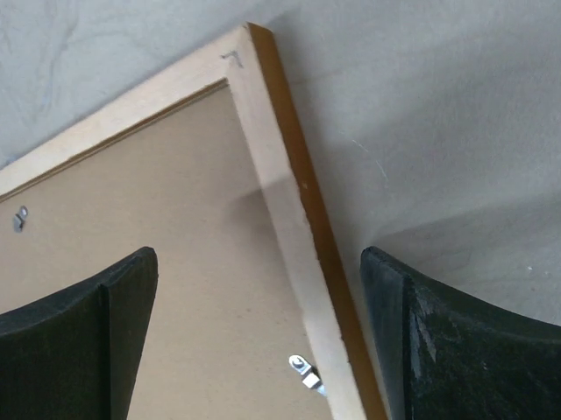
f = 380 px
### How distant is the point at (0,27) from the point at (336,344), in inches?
10.7

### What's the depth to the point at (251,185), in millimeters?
172

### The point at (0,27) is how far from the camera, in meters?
0.231

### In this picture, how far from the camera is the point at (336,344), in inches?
6.1

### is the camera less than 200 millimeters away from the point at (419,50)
yep

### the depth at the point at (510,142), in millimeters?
126

